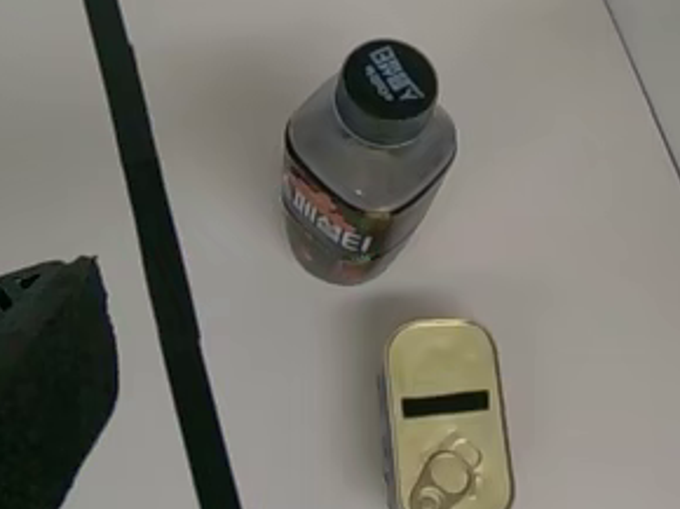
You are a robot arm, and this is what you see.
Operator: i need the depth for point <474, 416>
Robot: approximately 44.4 centimeters
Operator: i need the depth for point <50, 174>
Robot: approximately 51.5 centimeters
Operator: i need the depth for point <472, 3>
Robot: approximately 58.6 centimeters
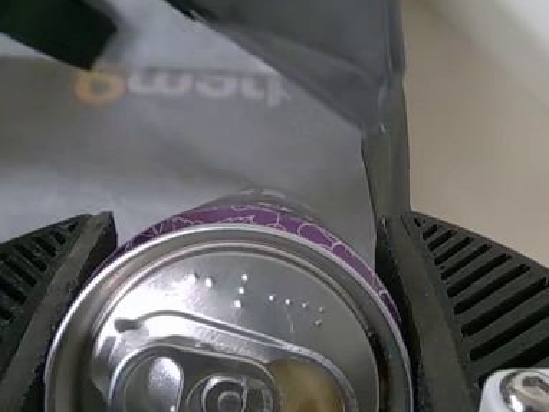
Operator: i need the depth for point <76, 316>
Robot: approximately 8.6 centimeters
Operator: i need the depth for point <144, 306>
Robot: approximately 8.8 centimeters
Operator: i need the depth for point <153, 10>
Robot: approximately 24.4 centimeters
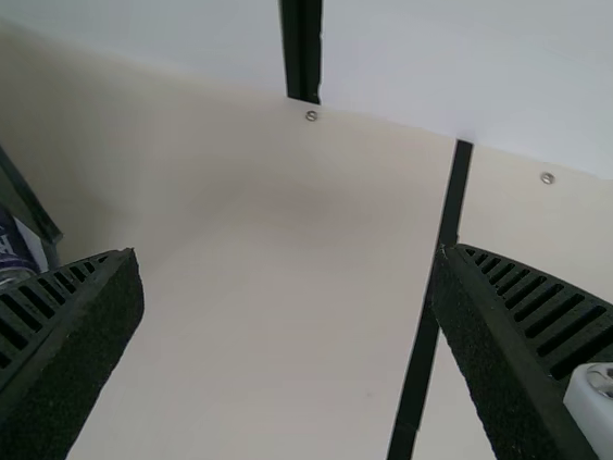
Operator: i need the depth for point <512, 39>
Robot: approximately 34.2 centimeters
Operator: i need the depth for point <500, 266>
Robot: approximately 9.8 centimeters
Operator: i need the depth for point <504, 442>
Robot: approximately 7.3 centimeters
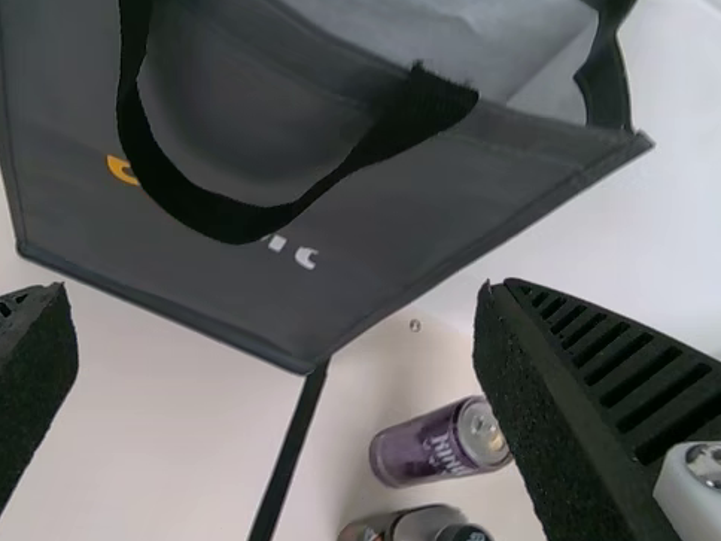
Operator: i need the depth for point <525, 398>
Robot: approximately 9.3 centimeters
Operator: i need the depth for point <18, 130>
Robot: approximately 34.5 centimeters
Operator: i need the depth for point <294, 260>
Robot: approximately 40.1 centimeters
